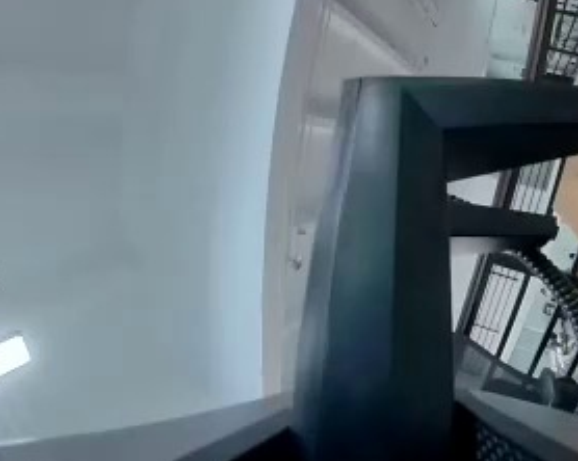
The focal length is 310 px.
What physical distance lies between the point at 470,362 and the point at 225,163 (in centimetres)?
173.3

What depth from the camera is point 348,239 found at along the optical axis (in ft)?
0.308

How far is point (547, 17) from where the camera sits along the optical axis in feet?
2.524

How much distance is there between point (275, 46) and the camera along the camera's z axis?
5.278 feet

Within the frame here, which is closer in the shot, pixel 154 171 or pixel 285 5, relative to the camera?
pixel 285 5

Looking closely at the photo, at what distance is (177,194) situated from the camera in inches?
87.14

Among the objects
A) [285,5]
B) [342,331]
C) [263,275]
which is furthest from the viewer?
[263,275]

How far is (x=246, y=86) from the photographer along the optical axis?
177.8cm

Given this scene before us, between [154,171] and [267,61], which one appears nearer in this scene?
[267,61]

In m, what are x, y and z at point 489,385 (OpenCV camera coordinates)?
(0.763, 0.637, 0.993)

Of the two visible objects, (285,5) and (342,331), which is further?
(285,5)

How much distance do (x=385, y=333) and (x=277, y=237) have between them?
194.0 cm

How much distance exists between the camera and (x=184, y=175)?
2.167m

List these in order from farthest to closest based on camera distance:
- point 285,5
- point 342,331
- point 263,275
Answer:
point 263,275
point 285,5
point 342,331

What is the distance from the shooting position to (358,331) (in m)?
0.083

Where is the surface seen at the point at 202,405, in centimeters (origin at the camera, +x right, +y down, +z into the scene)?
(-90.9, 166.4, 291.4)

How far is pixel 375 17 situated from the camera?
160.49 inches

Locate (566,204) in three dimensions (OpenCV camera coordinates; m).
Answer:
(0.773, -0.083, 0.658)

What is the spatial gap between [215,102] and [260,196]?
2.190ft

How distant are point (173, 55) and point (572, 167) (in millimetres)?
2222

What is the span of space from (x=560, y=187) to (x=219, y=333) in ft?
7.824

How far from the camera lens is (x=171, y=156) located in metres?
2.133

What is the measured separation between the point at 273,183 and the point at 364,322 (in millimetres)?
1794
